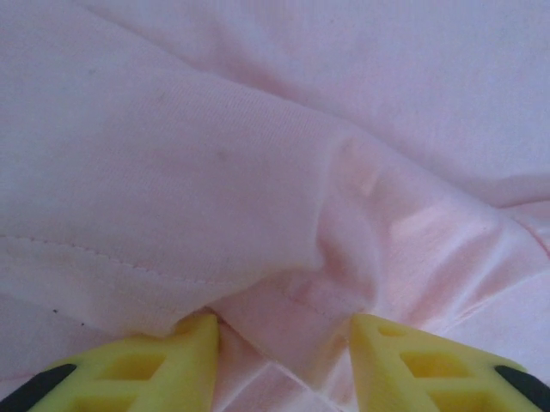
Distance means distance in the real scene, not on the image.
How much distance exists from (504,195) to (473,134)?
0.027 meters

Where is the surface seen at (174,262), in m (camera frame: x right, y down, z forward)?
(-0.024, 0.013, 0.079)

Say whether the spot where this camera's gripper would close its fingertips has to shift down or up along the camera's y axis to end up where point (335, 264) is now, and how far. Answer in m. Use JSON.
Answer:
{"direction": "up", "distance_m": 0.019}

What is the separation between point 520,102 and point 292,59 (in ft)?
0.286

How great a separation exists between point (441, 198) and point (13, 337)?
0.129m

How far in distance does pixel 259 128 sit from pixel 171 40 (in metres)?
0.033

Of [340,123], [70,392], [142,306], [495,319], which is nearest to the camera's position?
[70,392]

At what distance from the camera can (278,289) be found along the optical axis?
90 millimetres

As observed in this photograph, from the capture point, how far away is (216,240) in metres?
0.082

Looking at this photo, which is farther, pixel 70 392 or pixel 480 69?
pixel 480 69

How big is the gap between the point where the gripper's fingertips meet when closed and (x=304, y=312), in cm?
0.8

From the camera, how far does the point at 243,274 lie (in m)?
0.084

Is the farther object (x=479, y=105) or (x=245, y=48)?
(x=479, y=105)

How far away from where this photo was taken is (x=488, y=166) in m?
0.120

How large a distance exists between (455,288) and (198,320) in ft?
0.299

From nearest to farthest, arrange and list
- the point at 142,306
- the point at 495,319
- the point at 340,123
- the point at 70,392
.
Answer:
the point at 70,392
the point at 142,306
the point at 340,123
the point at 495,319

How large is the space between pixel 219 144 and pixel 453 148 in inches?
3.18

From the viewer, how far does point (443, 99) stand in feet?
0.367

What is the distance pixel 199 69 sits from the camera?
0.090 metres

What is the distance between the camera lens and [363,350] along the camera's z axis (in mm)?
79

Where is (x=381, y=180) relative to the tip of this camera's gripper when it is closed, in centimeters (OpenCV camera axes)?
(2.8, -4.3, 0.5)

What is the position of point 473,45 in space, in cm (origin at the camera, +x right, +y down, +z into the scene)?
(6.6, -5.4, 11.3)

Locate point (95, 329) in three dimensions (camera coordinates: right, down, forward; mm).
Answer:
(-49, 33, 89)

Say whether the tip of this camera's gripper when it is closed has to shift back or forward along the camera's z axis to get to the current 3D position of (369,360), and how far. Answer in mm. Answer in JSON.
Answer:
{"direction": "back", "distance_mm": 20}

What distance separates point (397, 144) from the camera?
109 mm

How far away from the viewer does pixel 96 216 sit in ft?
0.252

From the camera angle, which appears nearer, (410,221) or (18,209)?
(18,209)
